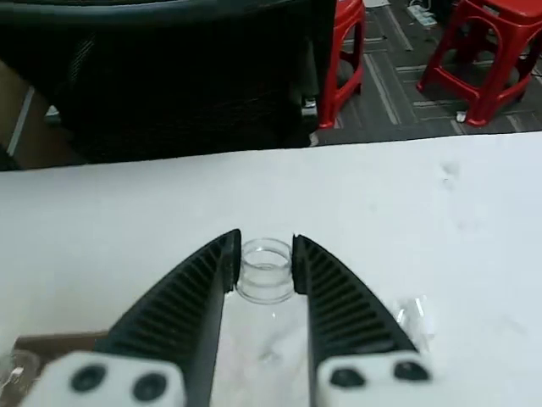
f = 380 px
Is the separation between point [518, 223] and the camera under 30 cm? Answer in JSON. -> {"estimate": false}
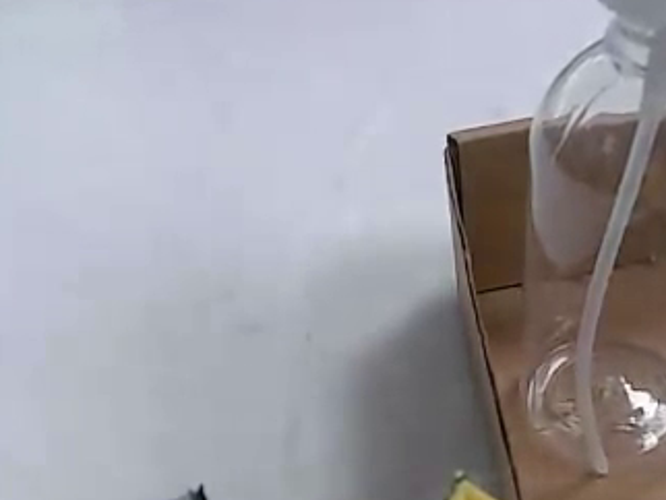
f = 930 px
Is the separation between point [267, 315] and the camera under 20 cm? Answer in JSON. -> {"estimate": false}
